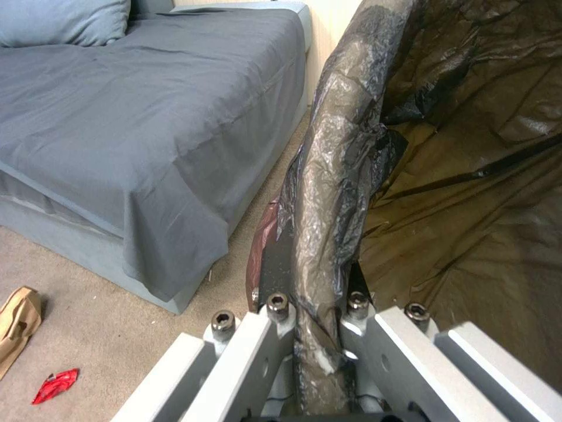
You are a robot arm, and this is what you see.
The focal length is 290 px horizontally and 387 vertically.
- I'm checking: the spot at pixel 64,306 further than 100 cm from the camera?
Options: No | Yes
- No
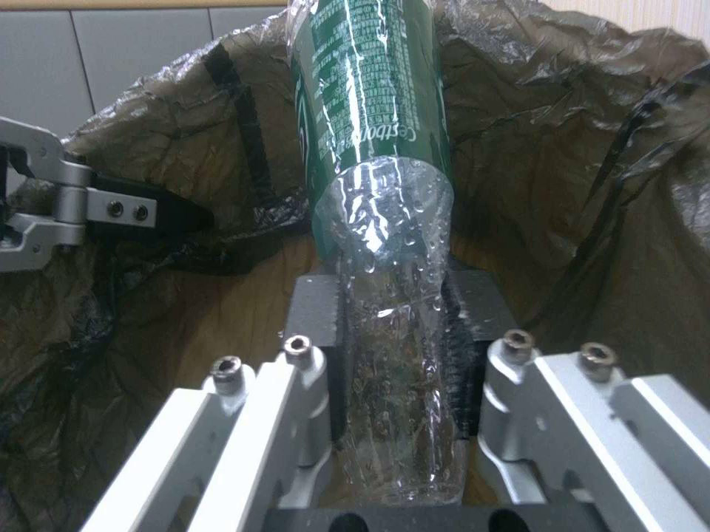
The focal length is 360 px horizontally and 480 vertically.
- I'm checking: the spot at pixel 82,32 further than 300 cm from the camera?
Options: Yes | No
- No
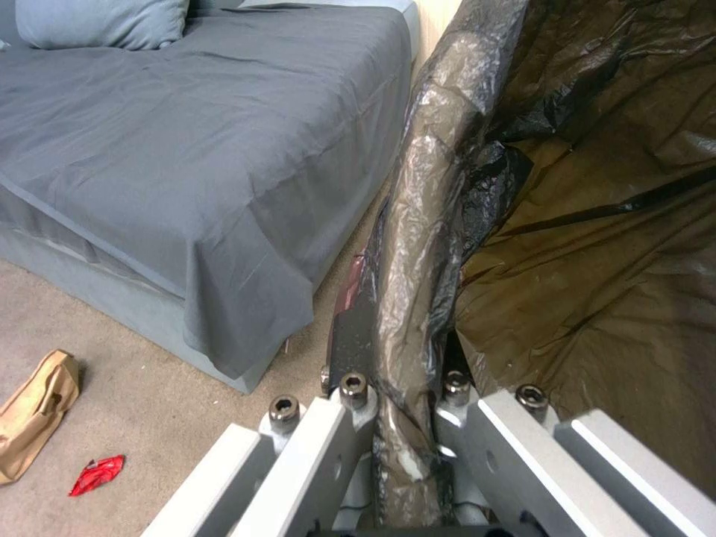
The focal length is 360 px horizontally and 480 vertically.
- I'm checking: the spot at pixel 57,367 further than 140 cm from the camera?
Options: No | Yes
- No
